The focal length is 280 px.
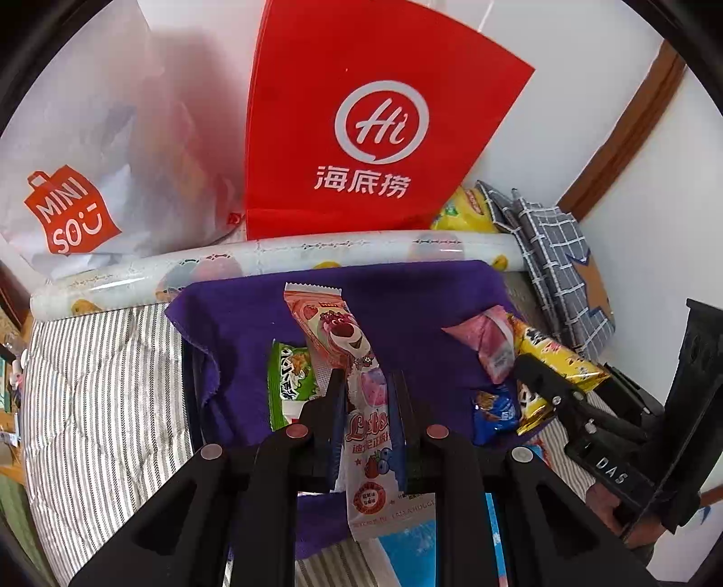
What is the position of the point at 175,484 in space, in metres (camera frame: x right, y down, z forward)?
(-0.047, 0.043, 0.046)

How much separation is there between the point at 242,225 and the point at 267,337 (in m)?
0.150

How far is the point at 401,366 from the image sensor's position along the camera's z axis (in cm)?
24.9

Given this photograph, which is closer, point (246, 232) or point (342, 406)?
point (342, 406)

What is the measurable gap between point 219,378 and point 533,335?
22.5 centimetres

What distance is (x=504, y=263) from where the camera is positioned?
35.8cm

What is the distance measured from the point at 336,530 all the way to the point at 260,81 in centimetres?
30.8

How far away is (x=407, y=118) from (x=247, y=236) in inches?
7.85

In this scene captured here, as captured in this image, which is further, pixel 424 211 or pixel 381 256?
pixel 424 211

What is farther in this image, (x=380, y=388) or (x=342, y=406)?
(x=380, y=388)

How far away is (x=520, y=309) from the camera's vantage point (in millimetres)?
362

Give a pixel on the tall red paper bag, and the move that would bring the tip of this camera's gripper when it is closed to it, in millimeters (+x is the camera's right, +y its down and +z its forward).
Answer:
[362,135], offset (-4, -184, 77)

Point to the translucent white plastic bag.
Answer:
[91, 149]

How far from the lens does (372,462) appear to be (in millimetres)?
95

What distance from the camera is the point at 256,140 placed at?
184 mm

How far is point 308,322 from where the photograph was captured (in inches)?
5.46

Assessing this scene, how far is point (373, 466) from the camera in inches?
3.72

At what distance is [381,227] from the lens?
31.2 cm

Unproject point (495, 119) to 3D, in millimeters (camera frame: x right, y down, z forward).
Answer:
(125, -184, 204)
